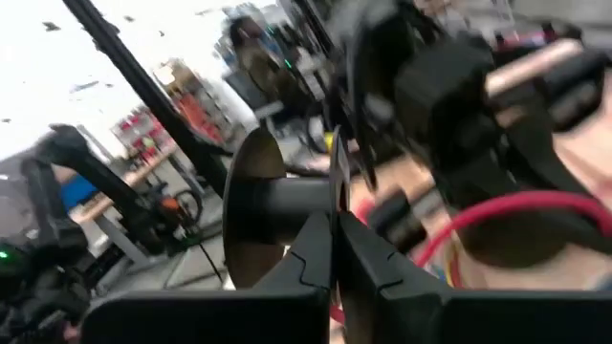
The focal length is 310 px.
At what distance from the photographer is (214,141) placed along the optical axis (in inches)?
25.88

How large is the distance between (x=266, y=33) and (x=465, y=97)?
2.72 m

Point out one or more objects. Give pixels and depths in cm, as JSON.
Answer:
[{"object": "black spool", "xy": [254, 206], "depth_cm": 11.7}]

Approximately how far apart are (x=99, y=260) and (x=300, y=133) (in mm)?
2387

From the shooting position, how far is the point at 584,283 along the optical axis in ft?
0.87

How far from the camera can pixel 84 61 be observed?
3.69 m

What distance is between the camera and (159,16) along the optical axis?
177.57 inches

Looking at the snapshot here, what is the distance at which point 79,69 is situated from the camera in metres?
3.65

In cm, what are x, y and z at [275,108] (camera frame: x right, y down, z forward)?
(-23.5, -49.7, 252.4)

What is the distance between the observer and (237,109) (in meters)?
5.24

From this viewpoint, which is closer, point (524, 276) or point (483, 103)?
point (483, 103)

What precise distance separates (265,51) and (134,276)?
2.52 m

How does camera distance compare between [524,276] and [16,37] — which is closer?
[524,276]

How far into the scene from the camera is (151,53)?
179.55 inches

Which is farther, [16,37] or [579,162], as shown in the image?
[16,37]

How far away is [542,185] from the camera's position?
6.89 inches

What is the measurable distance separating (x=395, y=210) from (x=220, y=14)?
214.90 inches

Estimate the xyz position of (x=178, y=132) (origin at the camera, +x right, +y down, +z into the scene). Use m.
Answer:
(-0.263, -0.077, 0.641)
